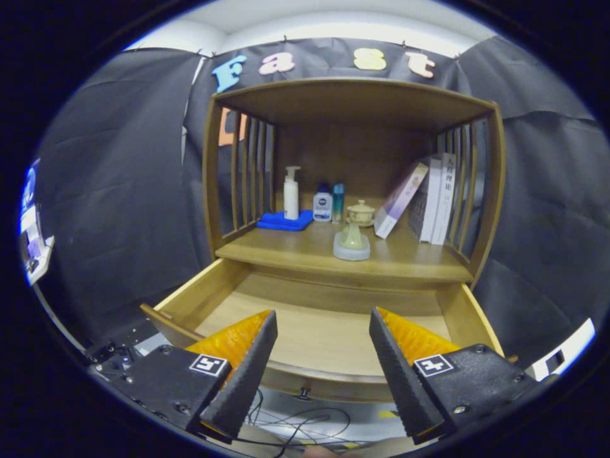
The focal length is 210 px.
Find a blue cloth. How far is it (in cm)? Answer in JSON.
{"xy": [272, 221], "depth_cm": 57.1}
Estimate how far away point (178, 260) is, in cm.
100.8
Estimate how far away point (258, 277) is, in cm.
49.8
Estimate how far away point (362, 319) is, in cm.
36.7
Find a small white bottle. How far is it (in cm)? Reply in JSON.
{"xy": [323, 199], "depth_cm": 63.4}
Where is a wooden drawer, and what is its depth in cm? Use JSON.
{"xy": [323, 360], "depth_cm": 26.6}
